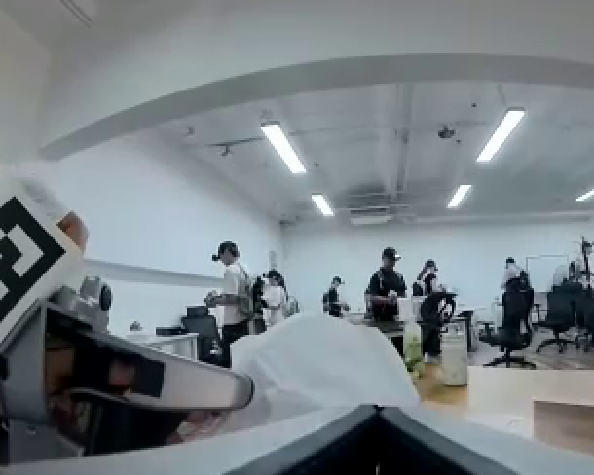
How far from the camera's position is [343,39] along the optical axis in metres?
1.361

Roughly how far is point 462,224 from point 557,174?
2.376 meters

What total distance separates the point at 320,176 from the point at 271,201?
1313mm

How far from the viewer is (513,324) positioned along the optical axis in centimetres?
254.6

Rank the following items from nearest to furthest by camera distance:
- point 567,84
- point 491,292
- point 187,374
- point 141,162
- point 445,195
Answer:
point 187,374 → point 567,84 → point 141,162 → point 491,292 → point 445,195

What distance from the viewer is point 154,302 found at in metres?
3.568

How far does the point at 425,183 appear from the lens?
5635mm

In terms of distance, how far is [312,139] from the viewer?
4.404 metres

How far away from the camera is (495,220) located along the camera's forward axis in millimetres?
5130

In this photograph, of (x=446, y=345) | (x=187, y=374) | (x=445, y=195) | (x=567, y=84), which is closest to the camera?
(x=187, y=374)

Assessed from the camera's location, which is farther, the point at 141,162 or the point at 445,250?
the point at 445,250

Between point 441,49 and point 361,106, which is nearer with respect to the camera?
point 441,49

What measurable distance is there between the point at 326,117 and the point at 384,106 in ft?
2.622

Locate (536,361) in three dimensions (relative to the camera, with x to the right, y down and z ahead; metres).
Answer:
(3.006, 1.603, 2.752)

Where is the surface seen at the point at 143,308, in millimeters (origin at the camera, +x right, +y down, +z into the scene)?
(-1802, 775, 3372)

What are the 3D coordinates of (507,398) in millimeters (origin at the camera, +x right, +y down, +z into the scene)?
(516, 415, 555)

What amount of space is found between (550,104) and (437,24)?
3372 millimetres

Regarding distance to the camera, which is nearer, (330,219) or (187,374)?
(187,374)

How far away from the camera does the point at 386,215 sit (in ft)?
19.080

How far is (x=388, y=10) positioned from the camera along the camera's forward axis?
1332 millimetres

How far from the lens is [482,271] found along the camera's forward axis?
5.003 m

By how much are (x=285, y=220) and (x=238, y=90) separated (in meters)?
4.993

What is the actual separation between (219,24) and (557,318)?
519.7 centimetres
